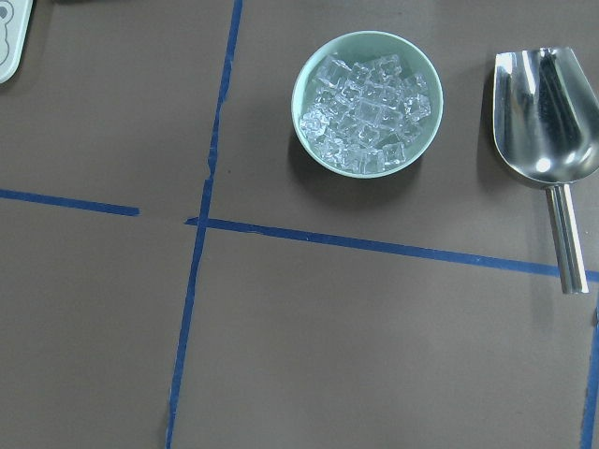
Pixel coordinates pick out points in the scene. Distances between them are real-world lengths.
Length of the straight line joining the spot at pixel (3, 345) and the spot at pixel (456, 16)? 60.2 centimeters.
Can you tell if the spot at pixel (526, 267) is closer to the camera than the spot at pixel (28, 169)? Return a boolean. True
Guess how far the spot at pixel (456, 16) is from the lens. 44.3 centimeters.
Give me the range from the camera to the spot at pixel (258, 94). 46.2 centimeters.
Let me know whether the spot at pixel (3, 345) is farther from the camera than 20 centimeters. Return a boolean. True
